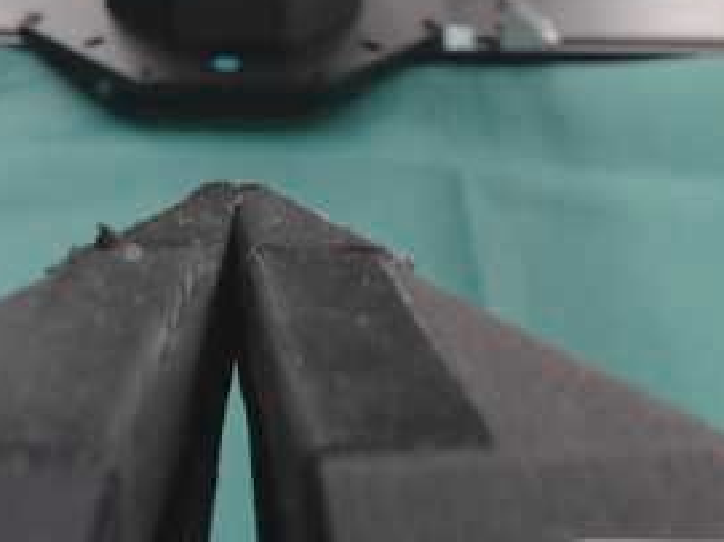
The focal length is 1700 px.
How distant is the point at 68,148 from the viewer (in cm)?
62.1

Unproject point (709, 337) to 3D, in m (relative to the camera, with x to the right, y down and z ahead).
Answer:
(0.113, 0.021, 0.569)

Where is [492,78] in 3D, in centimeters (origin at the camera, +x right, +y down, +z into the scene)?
(5.3, -7.7, 68.7)

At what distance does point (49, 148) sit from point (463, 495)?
572 mm

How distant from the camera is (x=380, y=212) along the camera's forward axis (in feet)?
1.981

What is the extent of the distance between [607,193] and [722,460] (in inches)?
22.41

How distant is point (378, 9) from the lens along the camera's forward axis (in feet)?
2.302

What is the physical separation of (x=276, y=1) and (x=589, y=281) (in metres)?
0.166

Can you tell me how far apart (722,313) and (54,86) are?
0.263 metres

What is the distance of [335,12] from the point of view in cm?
67.5

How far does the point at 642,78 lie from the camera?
2.274ft

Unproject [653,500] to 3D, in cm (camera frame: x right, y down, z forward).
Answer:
(1.1, 0.8, 6.3)

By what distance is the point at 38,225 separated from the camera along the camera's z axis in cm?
57.9

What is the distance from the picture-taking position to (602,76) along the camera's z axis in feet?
2.268

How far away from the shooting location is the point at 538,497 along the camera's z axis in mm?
62

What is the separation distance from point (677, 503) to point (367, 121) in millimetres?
592

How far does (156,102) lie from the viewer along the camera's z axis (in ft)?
2.098
